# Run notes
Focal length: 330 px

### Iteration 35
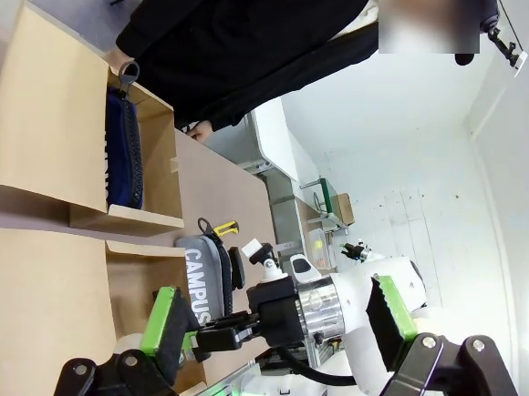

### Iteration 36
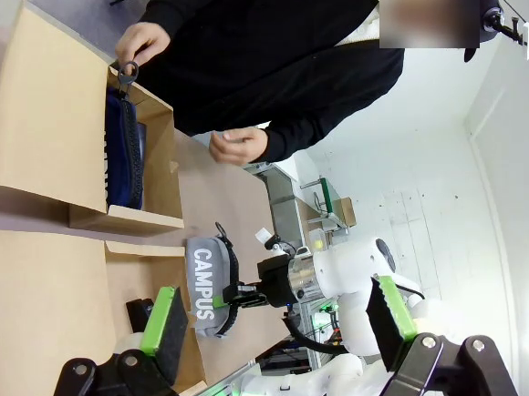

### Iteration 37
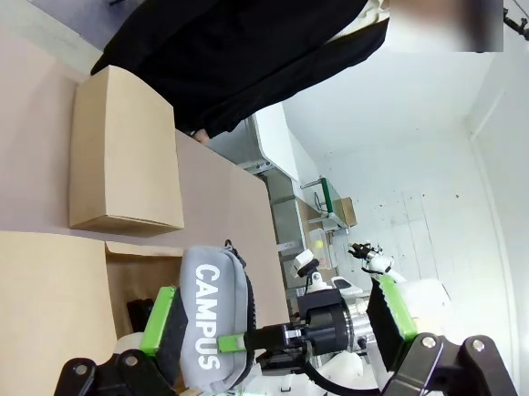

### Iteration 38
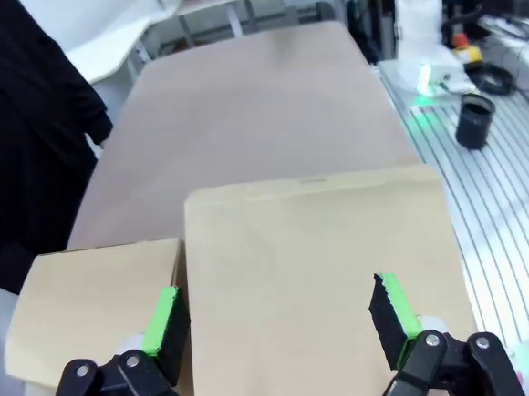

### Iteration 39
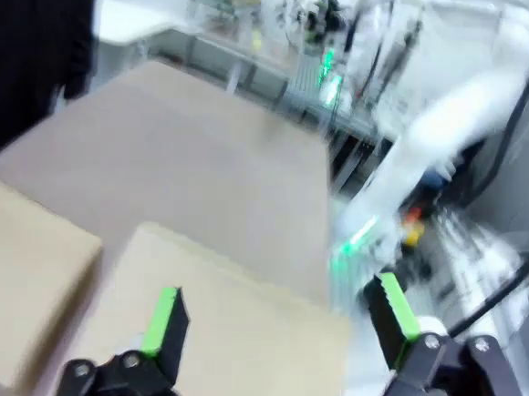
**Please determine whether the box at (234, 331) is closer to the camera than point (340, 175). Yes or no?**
yes

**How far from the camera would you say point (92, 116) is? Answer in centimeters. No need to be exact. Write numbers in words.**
fifty-nine centimetres

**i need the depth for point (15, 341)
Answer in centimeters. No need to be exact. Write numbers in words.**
nineteen centimetres

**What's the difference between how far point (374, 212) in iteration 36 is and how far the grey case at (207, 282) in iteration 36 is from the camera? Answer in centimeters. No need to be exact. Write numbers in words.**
two hundred sixty-six centimetres

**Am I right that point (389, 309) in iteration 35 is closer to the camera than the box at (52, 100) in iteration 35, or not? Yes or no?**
yes

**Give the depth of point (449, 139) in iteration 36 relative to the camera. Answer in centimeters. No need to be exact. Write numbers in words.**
three hundred twenty-one centimetres

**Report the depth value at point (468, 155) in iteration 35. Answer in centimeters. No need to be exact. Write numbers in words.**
three hundred eleven centimetres

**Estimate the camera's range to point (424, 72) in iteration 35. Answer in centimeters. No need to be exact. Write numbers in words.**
two hundred forty-four centimetres

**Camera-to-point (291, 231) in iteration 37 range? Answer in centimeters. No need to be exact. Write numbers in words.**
three hundred three centimetres

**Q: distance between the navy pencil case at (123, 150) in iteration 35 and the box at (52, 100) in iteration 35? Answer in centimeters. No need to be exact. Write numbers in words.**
fifteen centimetres

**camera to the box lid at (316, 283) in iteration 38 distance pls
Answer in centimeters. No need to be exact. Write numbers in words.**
twenty-eight centimetres

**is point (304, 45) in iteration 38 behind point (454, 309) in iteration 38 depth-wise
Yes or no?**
yes

